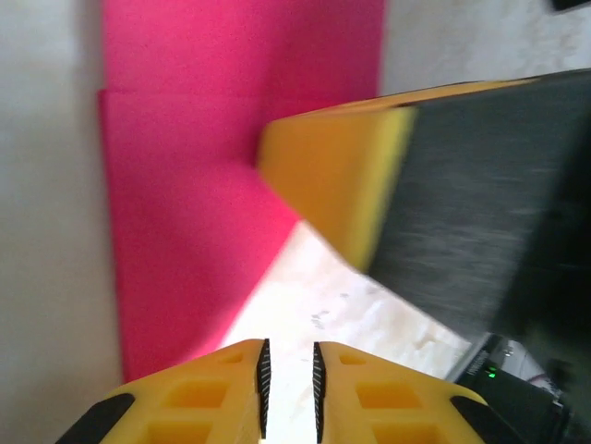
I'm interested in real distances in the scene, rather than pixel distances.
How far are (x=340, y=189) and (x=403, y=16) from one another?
93 millimetres

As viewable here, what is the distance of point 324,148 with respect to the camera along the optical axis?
79mm

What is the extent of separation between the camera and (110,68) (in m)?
0.069

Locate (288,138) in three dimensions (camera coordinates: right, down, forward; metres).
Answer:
(0.000, -0.021, 0.088)

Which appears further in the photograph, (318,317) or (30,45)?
(318,317)

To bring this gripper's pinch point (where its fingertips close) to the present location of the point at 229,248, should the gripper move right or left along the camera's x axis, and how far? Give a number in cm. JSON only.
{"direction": "left", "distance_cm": 1.8}

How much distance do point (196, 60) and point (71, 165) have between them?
0.115 ft

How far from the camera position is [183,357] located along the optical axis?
10.0cm

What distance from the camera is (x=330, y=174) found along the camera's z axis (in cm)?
7.9

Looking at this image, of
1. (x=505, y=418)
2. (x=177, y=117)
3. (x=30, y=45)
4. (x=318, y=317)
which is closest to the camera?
(x=30, y=45)

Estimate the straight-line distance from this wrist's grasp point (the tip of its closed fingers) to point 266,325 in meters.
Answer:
0.029

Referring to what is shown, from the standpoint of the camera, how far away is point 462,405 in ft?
0.200

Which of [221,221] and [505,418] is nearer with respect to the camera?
[221,221]

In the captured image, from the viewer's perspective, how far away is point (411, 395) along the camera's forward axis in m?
0.069

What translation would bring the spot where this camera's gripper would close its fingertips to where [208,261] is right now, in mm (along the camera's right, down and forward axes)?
(-23, -25, 4)

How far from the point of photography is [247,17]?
0.286ft

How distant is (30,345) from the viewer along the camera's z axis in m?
0.072

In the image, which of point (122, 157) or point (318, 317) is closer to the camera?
point (122, 157)

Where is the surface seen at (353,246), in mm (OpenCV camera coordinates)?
(14, 5, 77)

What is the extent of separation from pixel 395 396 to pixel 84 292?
0.068m

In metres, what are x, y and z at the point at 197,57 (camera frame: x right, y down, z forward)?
(-0.021, -0.037, 0.081)

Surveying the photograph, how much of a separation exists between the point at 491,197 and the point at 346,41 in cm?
7.1

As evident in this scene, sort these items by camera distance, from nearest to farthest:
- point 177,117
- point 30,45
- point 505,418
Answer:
point 30,45 → point 177,117 → point 505,418

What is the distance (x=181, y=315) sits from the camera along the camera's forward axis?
0.096 metres

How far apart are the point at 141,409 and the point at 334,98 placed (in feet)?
0.325

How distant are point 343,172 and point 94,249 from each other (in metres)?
0.054

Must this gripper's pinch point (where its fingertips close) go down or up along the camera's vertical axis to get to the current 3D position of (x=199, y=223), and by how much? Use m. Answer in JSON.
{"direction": "up", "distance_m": 0.035}
